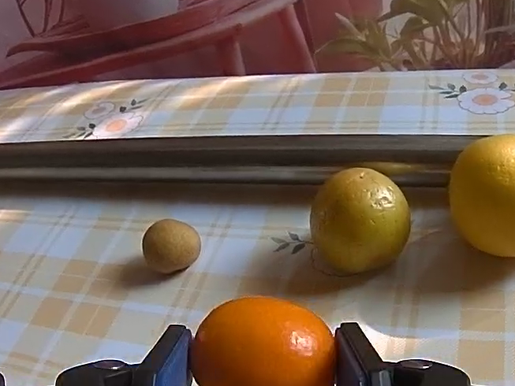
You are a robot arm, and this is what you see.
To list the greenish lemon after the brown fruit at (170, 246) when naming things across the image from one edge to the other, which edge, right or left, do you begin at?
left

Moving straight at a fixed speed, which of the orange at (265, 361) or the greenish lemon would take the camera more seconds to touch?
the greenish lemon

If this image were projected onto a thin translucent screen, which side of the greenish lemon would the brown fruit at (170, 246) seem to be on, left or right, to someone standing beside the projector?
left

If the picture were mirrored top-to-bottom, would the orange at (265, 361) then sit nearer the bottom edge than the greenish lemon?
no

